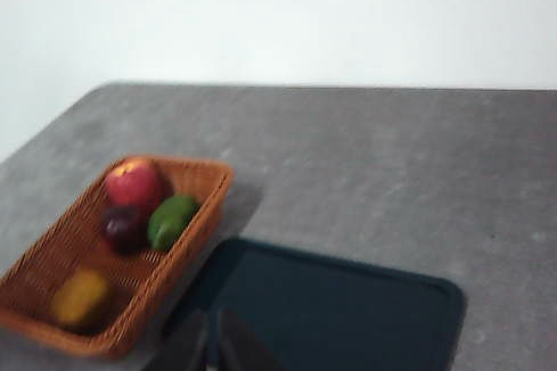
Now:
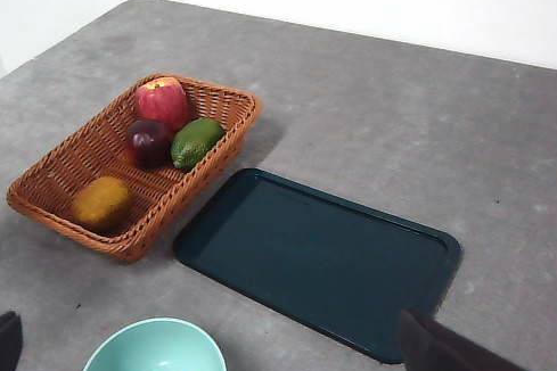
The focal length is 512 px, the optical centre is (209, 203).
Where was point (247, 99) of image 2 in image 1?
[217, 170]
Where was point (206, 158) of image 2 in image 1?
[184, 236]
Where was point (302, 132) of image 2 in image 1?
[280, 192]
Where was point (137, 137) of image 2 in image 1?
[111, 225]
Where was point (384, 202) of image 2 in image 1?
[374, 253]
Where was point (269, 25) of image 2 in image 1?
[234, 90]
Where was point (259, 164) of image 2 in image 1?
[241, 232]
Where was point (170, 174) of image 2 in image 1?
[150, 258]
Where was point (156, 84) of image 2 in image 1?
[125, 169]
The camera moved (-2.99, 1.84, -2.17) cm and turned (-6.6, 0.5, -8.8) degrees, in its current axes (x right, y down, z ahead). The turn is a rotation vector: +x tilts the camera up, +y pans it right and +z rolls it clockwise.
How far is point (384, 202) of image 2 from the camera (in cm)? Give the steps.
Match in image 1: (374, 253)
Lens distortion: small
Corrected for the turn = (374, 253) rotated by (6.6, -0.5, 8.8) degrees = (363, 218)
Parallax in x = 363 - 384 = -21 px
Pixels from centre = 363 - 209 = 154 px
Depth = (focal length * move right - pixels from centre * move ahead) / parallax = (512 * (-2.99) - 154 * (-2.17)) / (-21) = (-1530.88 - (-334.18)) / (-21) = -1196.7 / (-21) = 57.0 cm
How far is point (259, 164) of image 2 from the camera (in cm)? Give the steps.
Match in image 1: (241, 232)
Lens distortion: small
Corrected for the turn = (241, 232) rotated by (6.6, -0.5, 8.8) degrees = (236, 177)
Parallax in x = 236 - 259 = -23 px
Pixels from centre = 236 - 209 = 27 px
Depth = (focal length * move right - pixels from centre * move ahead) / parallax = (512 * (-2.99) - 27 * (-2.17)) / (-23) = (-1530.88 - (-58.59)) / (-23) = -1472.29 / (-23) = 64.0 cm
